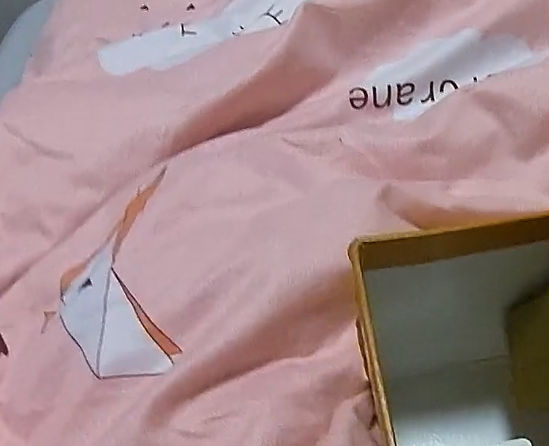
Q1. How far off is the point at <277, 62> from whoever took this picture in mm?
A1. Looks like 417 mm.

Q2. If you stretched a string from the bedspread at <312, 117> straight to the point at <88, 285>, how long would it be in mm?
A2. I'd say 190 mm.

Q3. Checking: how far is the point at <458, 317> from my camera right now in mm?
A3. The point at <458, 317> sits about 232 mm away.

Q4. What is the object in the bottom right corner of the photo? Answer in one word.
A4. Box

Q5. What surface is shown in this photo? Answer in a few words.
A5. A wrinkled pink printed sheet

Q6. Could you check if the bedspread at <312, 117> is closer to the camera than 200 mm?
A6. nope

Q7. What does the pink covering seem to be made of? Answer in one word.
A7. Fabric

